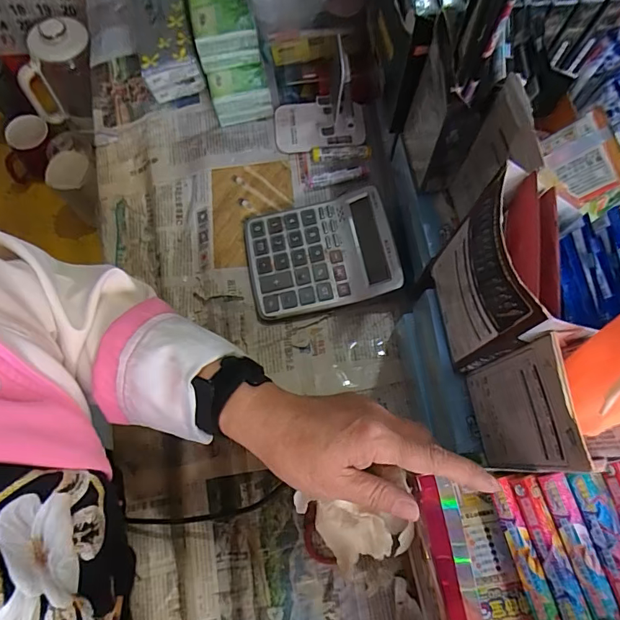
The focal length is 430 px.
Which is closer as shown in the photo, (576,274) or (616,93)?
(576,274)

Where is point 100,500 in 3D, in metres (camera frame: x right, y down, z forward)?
(-0.144, 0.131, 0.297)

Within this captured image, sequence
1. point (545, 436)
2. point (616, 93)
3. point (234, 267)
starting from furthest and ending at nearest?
1. point (234, 267)
2. point (616, 93)
3. point (545, 436)

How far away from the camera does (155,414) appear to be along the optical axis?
0.313m

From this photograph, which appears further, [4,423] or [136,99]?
[136,99]

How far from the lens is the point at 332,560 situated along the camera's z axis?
426 millimetres

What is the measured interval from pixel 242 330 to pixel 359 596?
29.3 cm

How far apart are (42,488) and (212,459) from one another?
23.2cm

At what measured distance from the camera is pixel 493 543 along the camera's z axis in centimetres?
28.9

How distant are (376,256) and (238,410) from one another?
0.871ft

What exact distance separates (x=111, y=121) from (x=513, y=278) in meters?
0.597

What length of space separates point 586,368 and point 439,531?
0.436 feet

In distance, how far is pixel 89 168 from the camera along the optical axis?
760 mm

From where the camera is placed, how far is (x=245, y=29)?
0.501 metres

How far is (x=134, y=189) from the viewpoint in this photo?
587 mm

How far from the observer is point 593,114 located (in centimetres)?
34.2

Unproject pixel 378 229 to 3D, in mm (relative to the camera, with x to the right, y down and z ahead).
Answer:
(78, -93, 493)

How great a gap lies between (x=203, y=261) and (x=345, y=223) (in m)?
0.181

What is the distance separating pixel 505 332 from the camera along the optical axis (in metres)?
0.269

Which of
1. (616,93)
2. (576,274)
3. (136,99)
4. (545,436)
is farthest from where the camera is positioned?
(136,99)

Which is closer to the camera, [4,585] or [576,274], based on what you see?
[4,585]

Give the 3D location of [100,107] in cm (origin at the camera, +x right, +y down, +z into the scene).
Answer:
(-30.1, -29.0, 61.8)

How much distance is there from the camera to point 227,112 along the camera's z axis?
559 mm
